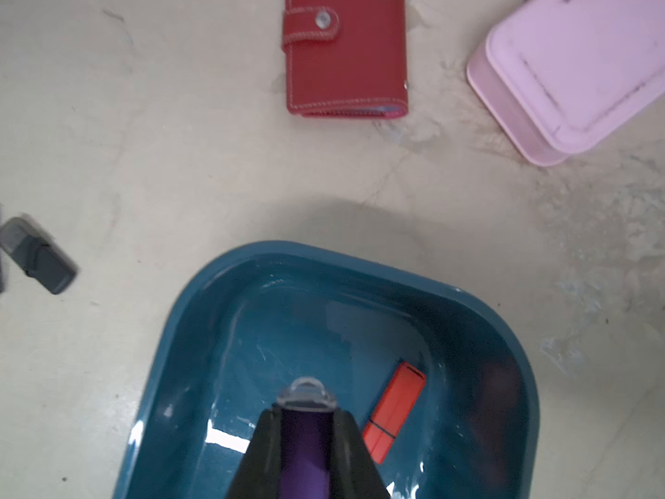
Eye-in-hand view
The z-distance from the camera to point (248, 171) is 211 mm.
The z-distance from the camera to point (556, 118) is 197 mm.
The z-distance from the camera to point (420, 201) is 218 mm.
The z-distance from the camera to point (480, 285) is 214 mm.
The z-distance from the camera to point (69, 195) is 199 mm.
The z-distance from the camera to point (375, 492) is 65 mm.
